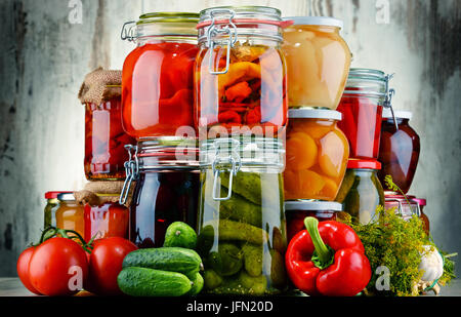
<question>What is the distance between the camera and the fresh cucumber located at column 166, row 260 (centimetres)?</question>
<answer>135.5 centimetres</answer>
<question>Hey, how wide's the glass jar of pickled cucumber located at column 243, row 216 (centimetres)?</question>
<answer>11.6 centimetres</answer>
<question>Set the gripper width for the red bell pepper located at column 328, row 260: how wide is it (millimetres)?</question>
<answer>105 millimetres</answer>
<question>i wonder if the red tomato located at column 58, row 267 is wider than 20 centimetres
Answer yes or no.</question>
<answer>No</answer>
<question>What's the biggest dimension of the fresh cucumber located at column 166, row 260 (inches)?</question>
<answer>3.9 inches</answer>
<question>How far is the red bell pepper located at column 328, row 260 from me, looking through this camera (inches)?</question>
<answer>54.6 inches</answer>
